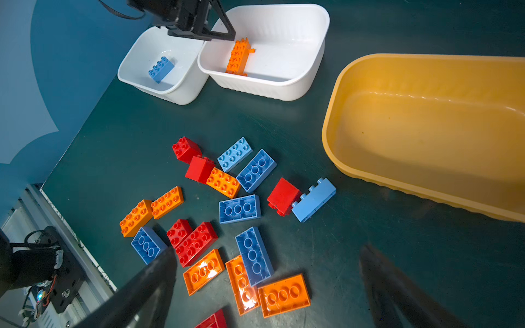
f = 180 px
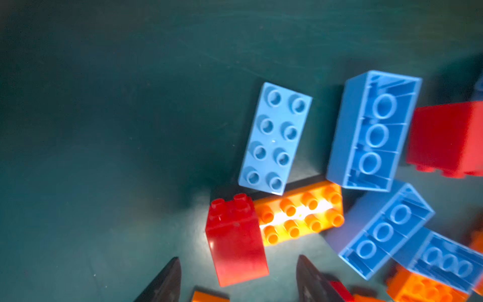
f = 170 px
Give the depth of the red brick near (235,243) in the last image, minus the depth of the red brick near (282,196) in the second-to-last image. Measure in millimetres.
-173 mm
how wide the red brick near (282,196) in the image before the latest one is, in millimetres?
34 mm
